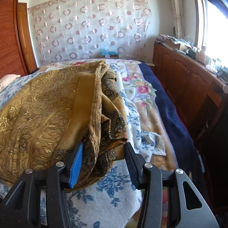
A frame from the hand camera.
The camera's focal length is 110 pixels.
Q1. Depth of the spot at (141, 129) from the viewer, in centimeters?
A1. approx. 46.0 cm

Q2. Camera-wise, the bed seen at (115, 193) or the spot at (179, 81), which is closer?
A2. the bed seen at (115, 193)

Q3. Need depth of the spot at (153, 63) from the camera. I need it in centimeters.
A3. approx. 190.1 cm

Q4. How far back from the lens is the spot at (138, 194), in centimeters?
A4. approx. 9.9 cm

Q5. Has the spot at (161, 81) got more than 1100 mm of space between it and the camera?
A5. yes

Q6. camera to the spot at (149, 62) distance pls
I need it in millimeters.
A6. approx. 1929 mm

